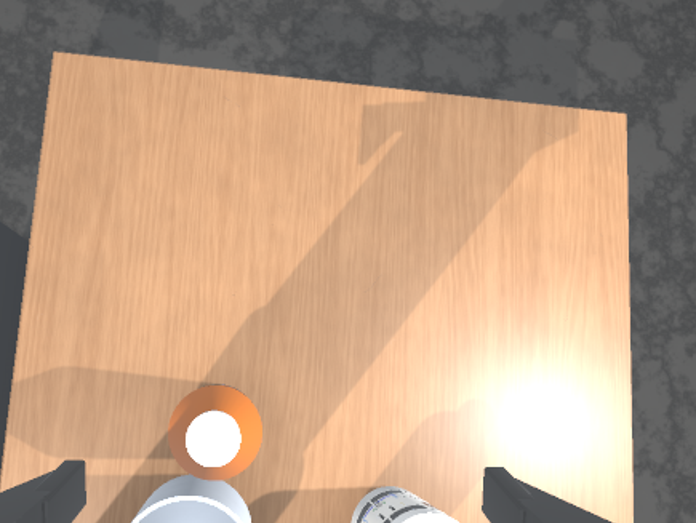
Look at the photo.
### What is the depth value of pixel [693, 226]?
Approx. 60.2 inches.

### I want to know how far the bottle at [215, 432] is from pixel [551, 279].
Approx. 13.2 inches.

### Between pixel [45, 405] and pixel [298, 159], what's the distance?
Approx. 11.2 inches.

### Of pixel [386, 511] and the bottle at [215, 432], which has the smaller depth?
The bottle at [215, 432].

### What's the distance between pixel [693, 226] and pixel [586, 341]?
Approx. 47.6 inches.

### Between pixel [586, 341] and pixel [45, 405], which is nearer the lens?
Pixel [45, 405].

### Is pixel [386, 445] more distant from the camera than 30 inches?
No.

